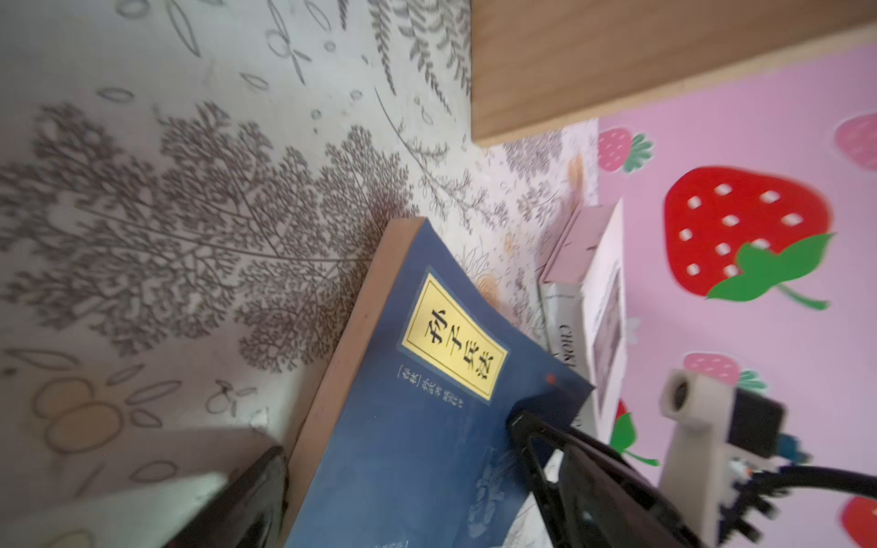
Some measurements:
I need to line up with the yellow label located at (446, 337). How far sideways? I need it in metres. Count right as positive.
+0.011
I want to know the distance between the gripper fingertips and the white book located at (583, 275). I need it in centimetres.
22.9
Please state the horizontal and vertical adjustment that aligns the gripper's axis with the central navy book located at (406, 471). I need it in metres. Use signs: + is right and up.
[-0.007, -0.035]
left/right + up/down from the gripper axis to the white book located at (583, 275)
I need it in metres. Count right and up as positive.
[+0.140, -0.022]
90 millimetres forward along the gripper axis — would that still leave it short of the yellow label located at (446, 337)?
nope
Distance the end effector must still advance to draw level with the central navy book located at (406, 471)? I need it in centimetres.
2.2
